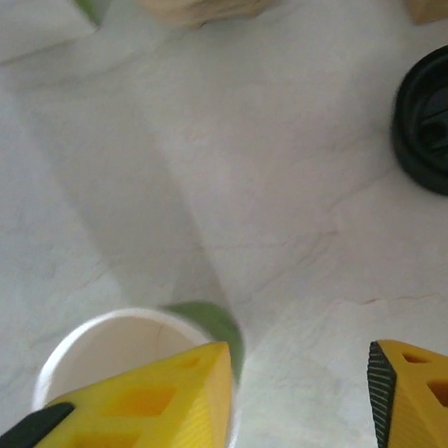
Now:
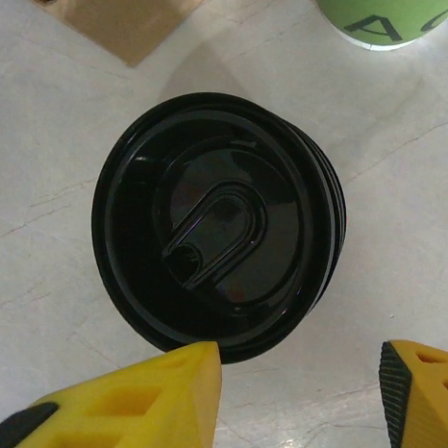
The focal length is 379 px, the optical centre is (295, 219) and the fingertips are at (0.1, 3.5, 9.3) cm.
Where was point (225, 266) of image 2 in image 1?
out of view
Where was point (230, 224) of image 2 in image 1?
out of view
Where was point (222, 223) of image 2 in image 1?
out of view
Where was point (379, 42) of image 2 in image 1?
out of view
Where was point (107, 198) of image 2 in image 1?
[413, 80]
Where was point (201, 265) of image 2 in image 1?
[447, 137]
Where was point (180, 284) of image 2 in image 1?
[424, 144]
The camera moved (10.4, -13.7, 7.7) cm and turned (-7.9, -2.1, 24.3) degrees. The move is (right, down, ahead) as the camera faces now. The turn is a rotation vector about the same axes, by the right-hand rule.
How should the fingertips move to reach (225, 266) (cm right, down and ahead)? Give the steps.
In image 1: out of view, so can't triangulate
Estimated depth: about 14.5 cm
Right of the camera = (x - centre x) * depth / focal length = (225 - 295) * 14.5 / 379 = -2.7 cm
Down from the camera = (y - centre y) * depth / focal length = (266 - 219) * 14.5 / 379 = 1.8 cm
From the fingertips = (right, down, depth) - fingertips = (-2.7, 1.8, 14.5) - (0.1, 3.5, 9.3) = (-2.8, -1.7, 5.2) cm
Would the fingertips close on that exact spot? no
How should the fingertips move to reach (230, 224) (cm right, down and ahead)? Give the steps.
In image 1: out of view, so can't triangulate
Estimated depth: about 14.6 cm
Right of the camera = (x - centre x) * depth / focal length = (230 - 295) * 14.6 / 379 = -2.5 cm
Down from the camera = (y - centre y) * depth / focal length = (224 - 219) * 14.6 / 379 = 0.2 cm
From the fingertips = (right, down, depth) - fingertips = (-2.5, 0.2, 14.6) - (0.1, 3.5, 9.3) = (-2.6, -3.3, 5.3) cm
Would the fingertips close on that exact spot? no
